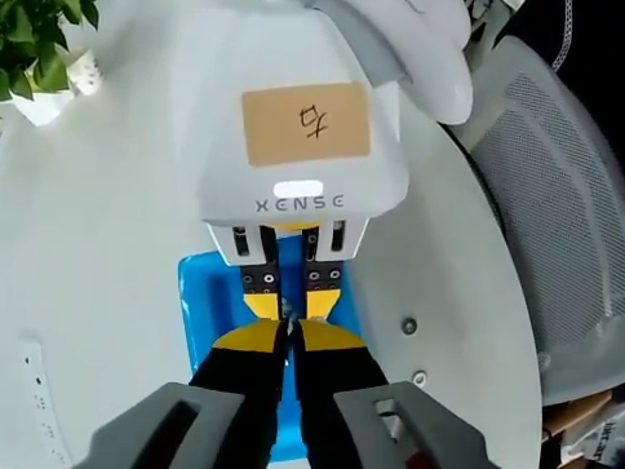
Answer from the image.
The blue container at 213,309, when compared with the tan label at 314,122 in the photo, sits on the left.
Pushing the blue container at 213,309 to the tan label at 314,122 moves it, in depth from the camera, closer
the on-screen vertical direction for getting the blue container at 213,309 to the tan label at 314,122 is up
